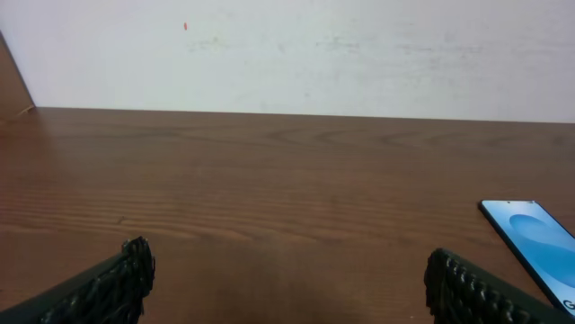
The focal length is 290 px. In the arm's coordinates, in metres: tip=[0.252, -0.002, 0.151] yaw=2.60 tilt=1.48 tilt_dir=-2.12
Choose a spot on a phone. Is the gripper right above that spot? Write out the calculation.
Phone: at (540, 241)
Spot straight below the gripper: below the image
Error right in the image ≈ 0.278 m
Error up in the image ≈ 0.160 m
Image right, in the arm's axes = (cos(yaw), sin(yaw)) = (cos(2.60), sin(2.60)) = (-0.857, 0.516)
Image up, in the arm's axes = (-sin(yaw), cos(yaw)) = (-0.516, -0.857)
Move = error right × image right + error up × image up = 0.278 × (-0.857, 0.516) + 0.160 × (-0.516, -0.857) = (-0.321, 0.006) m
New position = tip + move = (0.252, -0.002) + (-0.321, 0.006) = (-0.069, 0.004) m
Length of the move = √((-0.321)² + 0.006²) = 0.321 m
Lined up (within 0.02 m)? 0.321 ≥ 0.02, so no
